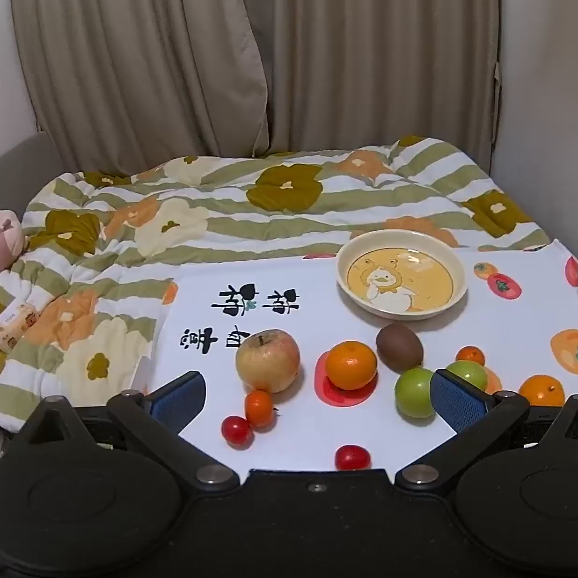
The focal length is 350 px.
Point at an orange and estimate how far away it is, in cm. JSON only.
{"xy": [351, 361], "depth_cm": 37.3}
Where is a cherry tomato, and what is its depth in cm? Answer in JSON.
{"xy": [351, 456], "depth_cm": 30.9}
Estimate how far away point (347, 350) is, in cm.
38.2
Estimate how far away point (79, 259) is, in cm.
92.7
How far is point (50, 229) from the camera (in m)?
0.96
